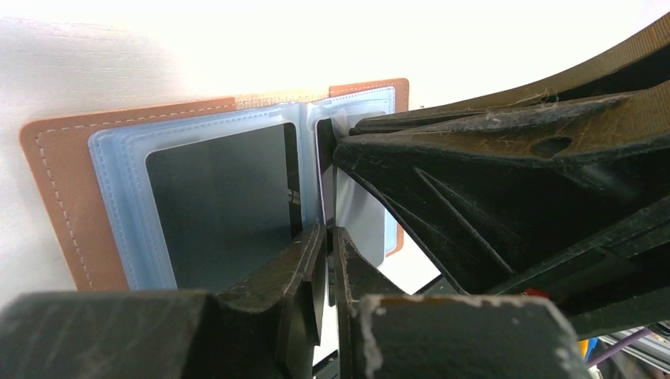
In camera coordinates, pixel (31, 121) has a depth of 9 cm.
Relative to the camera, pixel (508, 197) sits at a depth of 10 cm.
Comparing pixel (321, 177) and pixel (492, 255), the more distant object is pixel (321, 177).
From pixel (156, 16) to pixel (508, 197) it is 12 cm.
